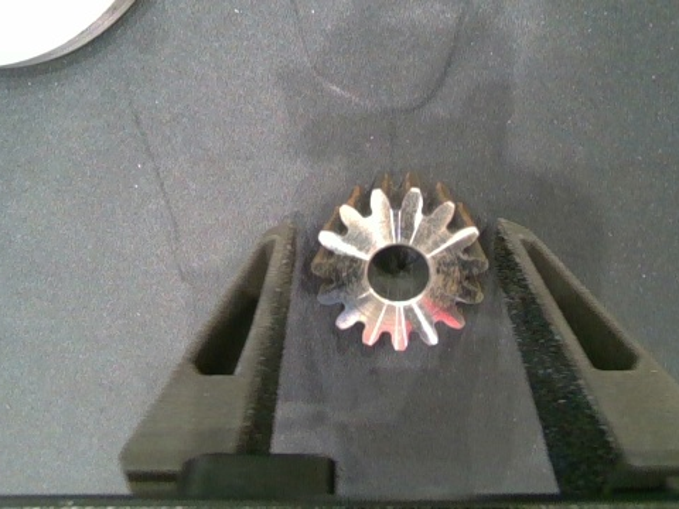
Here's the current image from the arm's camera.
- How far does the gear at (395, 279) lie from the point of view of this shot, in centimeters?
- 12.2 centimeters.
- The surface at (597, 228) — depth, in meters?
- 0.124 meters or so.
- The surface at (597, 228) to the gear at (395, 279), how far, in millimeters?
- roughly 58 millimeters
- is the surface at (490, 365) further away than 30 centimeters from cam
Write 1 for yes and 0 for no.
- 0
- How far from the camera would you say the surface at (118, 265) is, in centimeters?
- About 14.8 centimeters.
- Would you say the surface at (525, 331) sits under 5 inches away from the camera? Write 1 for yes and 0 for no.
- 1
